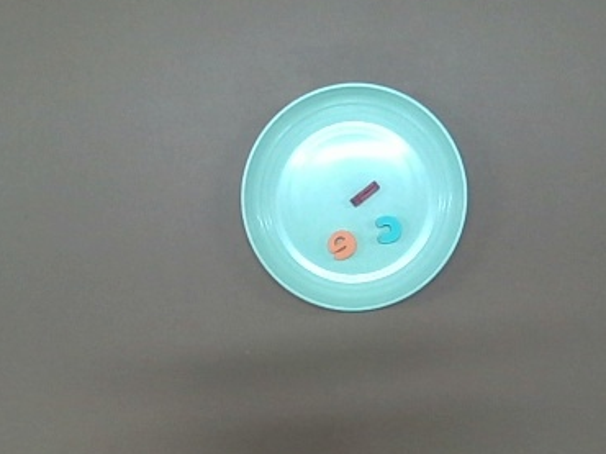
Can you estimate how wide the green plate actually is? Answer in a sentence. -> From the image, the width of the green plate is estimated at 20 cm.
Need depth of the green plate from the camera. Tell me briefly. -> The depth at the green plate is 57 cm.
